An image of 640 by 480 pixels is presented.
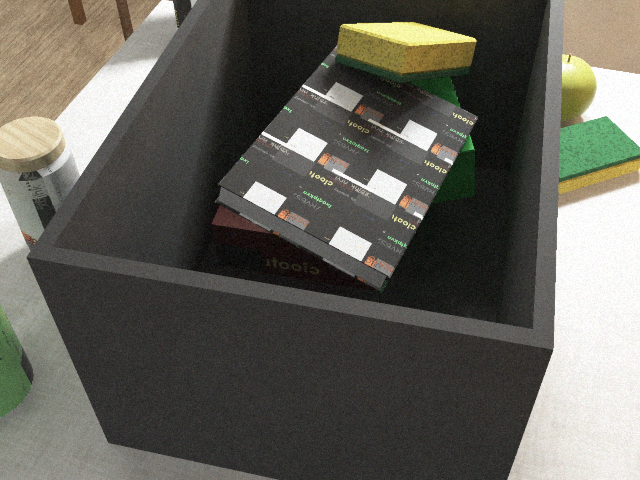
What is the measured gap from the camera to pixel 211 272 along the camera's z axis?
0.723 meters

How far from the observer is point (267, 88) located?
0.809 meters

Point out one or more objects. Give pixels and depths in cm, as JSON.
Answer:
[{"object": "sponge", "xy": [595, 154], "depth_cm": 79.7}, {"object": "book", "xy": [349, 168], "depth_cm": 55.8}]

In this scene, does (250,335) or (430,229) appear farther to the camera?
(430,229)

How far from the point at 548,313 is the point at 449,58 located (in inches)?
11.36

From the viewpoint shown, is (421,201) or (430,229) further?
(430,229)

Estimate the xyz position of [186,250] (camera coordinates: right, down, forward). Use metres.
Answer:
(-0.119, 0.009, 0.683)

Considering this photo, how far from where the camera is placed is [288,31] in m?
0.753

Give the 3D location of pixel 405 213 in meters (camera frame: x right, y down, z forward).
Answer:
(0.061, -0.019, 0.544)

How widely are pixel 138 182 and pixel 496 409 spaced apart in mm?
296

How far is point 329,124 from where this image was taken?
58.2cm

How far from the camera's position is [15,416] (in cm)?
62.4

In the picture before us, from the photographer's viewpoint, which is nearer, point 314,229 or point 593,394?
point 314,229

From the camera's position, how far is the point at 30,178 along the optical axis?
2.103 feet

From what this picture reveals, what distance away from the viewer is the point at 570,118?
0.853 m

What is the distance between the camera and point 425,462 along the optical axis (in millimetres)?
511

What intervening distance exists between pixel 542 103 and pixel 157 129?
28.6 cm

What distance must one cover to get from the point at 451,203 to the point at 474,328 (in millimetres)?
389
